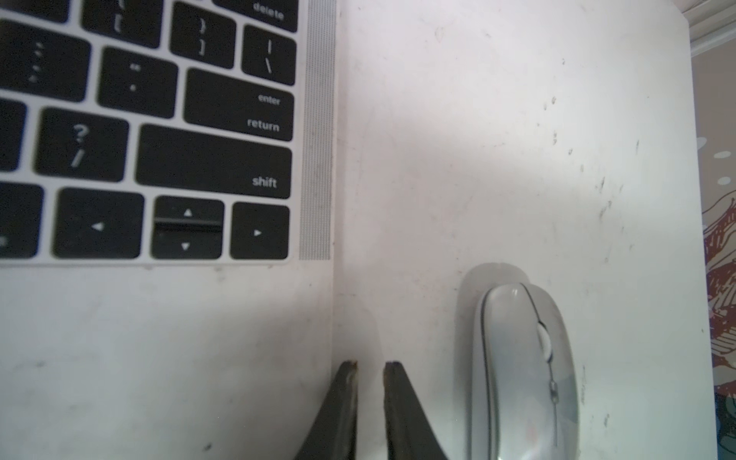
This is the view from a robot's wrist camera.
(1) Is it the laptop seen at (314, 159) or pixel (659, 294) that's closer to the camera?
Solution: The laptop seen at (314, 159), I think.
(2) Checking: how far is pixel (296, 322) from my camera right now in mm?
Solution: Around 87 mm.
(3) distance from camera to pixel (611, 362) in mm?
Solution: That's 170 mm.
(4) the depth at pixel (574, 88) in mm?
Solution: Roughly 176 mm from the viewpoint.
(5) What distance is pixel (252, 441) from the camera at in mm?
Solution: Estimated at 79 mm.
